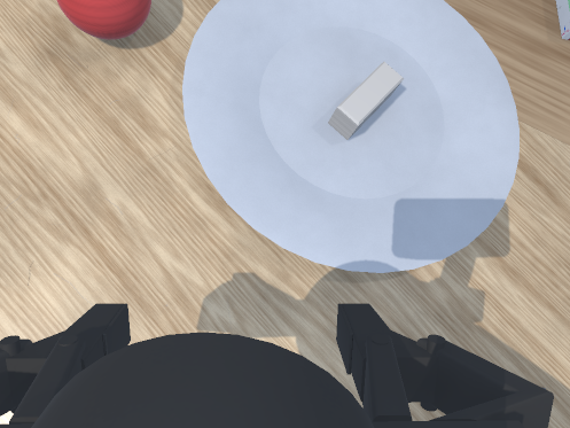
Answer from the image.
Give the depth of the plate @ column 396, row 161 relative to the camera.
About 27.8 centimetres

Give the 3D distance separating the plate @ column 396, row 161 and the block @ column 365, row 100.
About 4.8 centimetres

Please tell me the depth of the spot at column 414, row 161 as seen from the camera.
About 28.0 centimetres

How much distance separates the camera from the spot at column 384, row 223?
About 25.6 centimetres

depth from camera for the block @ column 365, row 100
About 25.9 centimetres

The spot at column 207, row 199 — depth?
About 24.9 centimetres

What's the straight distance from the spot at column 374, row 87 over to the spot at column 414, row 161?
About 5.8 centimetres

